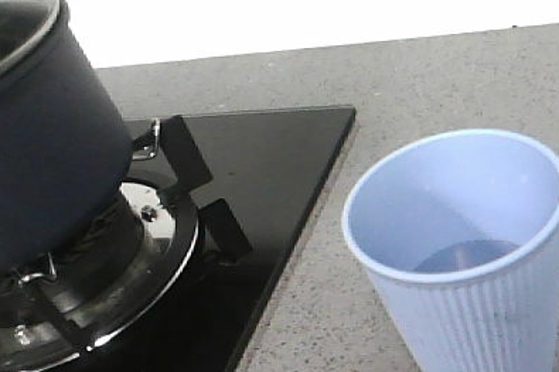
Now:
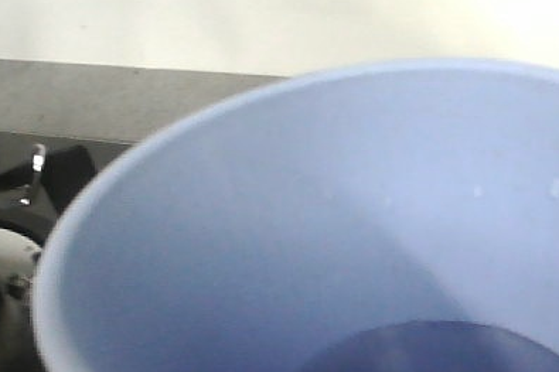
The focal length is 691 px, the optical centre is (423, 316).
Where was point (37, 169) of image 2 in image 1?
[153, 133]
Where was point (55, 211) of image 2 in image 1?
[166, 160]
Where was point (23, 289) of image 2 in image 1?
[152, 215]
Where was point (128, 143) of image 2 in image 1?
[189, 115]
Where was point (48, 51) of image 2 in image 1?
[108, 58]
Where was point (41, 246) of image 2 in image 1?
[155, 189]
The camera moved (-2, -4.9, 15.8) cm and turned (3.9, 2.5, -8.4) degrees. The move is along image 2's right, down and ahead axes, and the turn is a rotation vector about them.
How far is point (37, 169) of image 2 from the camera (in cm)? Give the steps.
Match in image 1: (153, 133)
Lens distortion: small
With the camera's turn undone = (153, 133) rotated by (-3.9, -2.5, 8.4) degrees = (149, 140)
Parallax in x = 149 - 37 = 112 px
Pixels from centre = 149 - 423 = -274 px
Depth = (focal length * move right - pixels from centre * move ahead) / parallax = (691 * (-2) - (-274) * 15.8) / 112 = (-1382 - (-4329.2)) / 112 = 2947.2 / 112 = 26.3 cm
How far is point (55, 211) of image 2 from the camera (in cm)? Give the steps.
Match in image 1: (166, 160)
Lens distortion: small
With the camera's turn undone = (166, 160) rotated by (-3.9, -2.5, 8.4) degrees = (158, 169)
Parallax in x = 158 - 55 = 103 px
Pixels from centre = 158 - 423 = -265 px
Depth = (focal length * move right - pixels from centre * move ahead) / parallax = (691 * (-2) - (-265) * 15.8) / 103 = (-1382 - (-4187)) / 103 = 2805 / 103 = 27.2 cm
